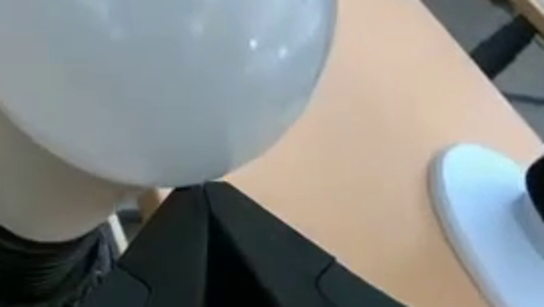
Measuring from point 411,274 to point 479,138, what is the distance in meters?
0.35

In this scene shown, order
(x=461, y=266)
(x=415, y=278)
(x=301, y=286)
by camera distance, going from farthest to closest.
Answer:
(x=461, y=266) > (x=415, y=278) > (x=301, y=286)

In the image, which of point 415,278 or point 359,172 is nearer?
point 415,278

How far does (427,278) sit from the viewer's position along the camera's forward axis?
606mm

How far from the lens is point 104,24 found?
0.349ft

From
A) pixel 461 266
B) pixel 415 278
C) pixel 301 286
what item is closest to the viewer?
pixel 301 286

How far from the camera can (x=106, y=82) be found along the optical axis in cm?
11.0

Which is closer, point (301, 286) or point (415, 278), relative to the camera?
point (301, 286)

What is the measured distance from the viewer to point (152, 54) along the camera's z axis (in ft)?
0.36

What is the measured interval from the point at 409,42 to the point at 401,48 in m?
0.04

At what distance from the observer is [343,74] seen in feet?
2.56

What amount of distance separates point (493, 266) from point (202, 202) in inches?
23.58

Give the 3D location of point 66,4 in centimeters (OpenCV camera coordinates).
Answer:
(-3.5, -2.5, 10.6)

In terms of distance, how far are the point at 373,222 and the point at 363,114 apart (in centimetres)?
16.5

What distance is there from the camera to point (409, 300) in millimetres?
570

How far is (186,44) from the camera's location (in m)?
0.11

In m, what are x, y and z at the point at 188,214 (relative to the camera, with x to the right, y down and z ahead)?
(-0.012, 0.009, 0.092)

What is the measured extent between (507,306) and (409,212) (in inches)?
4.45

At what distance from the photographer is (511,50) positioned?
1.73 meters

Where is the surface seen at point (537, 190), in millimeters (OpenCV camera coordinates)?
(259, 35, 710)

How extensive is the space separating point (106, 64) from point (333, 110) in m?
0.61

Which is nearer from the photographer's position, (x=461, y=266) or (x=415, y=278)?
(x=415, y=278)

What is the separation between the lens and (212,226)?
0.09 meters
